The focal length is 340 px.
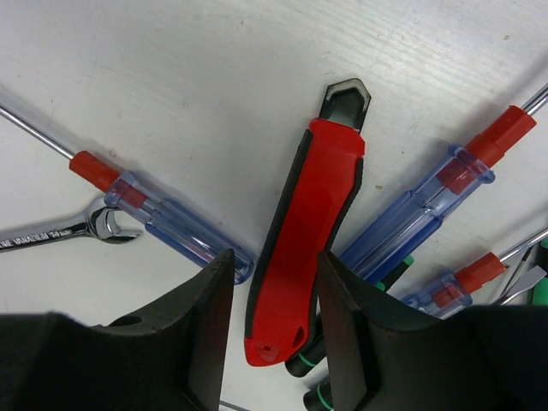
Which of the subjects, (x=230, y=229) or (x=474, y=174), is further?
(x=230, y=229)

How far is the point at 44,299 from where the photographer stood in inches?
8.10

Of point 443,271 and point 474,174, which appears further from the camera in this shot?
point 443,271

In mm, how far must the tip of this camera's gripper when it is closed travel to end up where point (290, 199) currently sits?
28

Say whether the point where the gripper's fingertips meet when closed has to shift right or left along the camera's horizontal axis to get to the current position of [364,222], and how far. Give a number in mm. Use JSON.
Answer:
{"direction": "right", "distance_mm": 46}

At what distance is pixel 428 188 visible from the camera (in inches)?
5.94

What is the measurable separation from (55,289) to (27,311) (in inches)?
1.16

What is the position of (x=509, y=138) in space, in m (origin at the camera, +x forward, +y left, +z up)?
(0.137, -0.095, 0.029)

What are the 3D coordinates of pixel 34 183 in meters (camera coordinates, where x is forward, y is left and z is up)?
(0.175, 0.128, 0.013)

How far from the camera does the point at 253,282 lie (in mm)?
175

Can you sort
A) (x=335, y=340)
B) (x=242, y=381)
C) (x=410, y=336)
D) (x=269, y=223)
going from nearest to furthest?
(x=410, y=336), (x=335, y=340), (x=269, y=223), (x=242, y=381)

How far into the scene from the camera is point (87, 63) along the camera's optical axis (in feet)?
0.492

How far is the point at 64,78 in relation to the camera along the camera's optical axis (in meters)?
0.153

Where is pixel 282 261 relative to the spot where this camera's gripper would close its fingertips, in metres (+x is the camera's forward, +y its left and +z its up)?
(0.015, -0.004, -0.003)

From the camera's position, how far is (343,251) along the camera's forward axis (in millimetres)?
178

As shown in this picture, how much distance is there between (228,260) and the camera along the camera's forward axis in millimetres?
133

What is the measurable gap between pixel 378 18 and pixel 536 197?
113mm

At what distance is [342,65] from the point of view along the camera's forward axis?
0.144m

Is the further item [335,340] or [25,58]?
[25,58]

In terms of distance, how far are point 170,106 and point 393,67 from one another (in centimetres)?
10.1

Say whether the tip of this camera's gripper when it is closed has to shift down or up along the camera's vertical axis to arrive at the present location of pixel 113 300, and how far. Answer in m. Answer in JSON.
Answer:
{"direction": "down", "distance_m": 0.033}

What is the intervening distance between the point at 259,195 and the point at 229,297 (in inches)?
2.20

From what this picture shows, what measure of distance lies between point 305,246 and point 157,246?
84 mm

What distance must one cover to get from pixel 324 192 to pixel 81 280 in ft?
0.504

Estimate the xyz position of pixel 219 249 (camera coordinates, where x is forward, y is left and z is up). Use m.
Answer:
(0.172, 0.030, -0.021)

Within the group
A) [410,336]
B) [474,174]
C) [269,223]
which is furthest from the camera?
[269,223]

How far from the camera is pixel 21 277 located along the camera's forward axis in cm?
20.0
